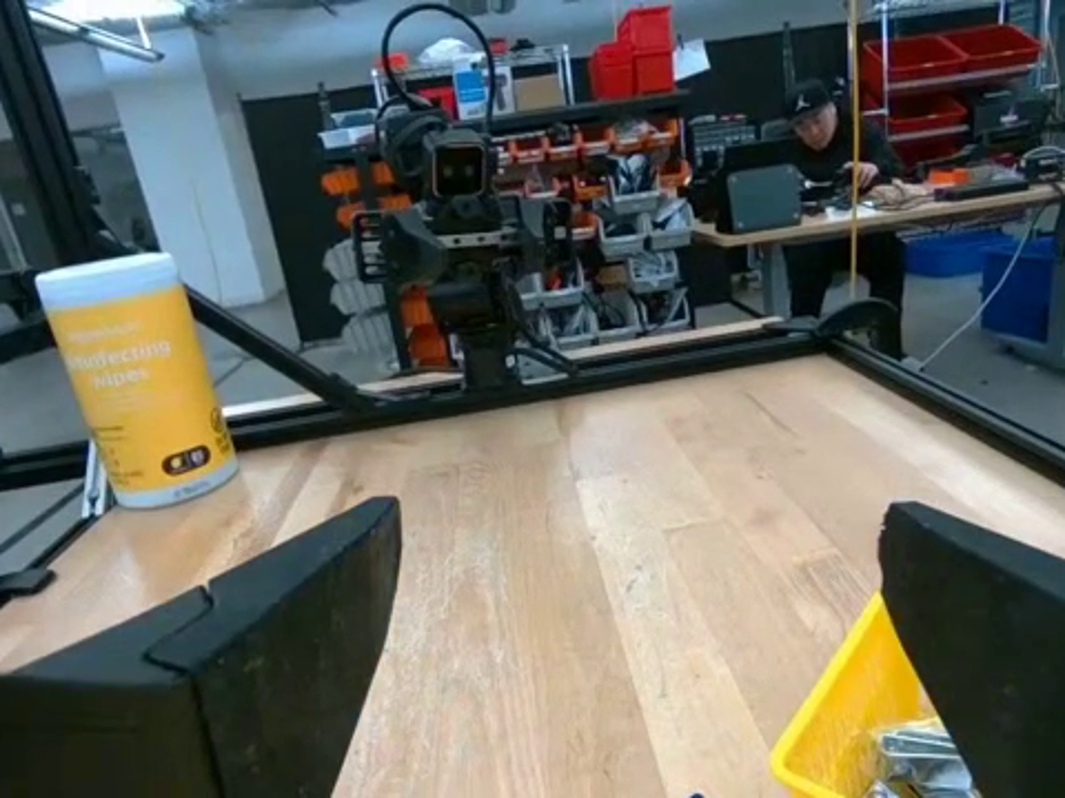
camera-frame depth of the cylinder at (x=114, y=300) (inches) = 22.8
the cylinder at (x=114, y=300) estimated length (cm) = 20.9
